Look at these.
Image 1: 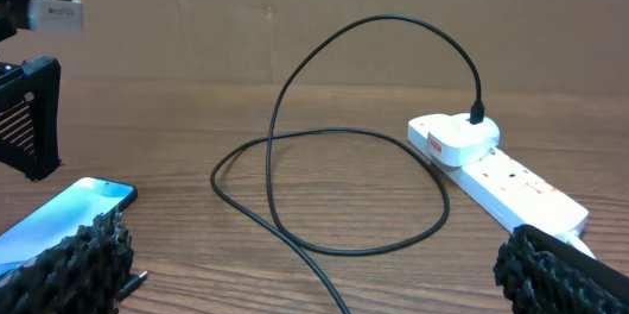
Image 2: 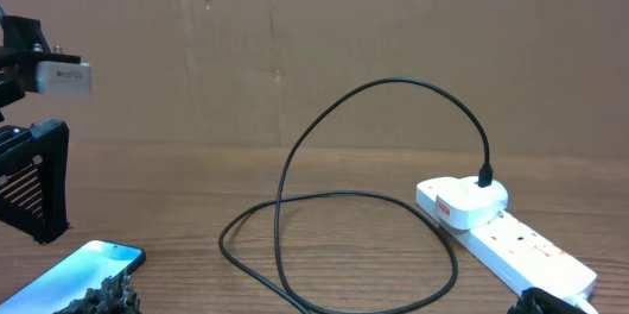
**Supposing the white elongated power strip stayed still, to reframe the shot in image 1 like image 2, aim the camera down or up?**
up

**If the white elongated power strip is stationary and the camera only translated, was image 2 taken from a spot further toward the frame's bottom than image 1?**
no

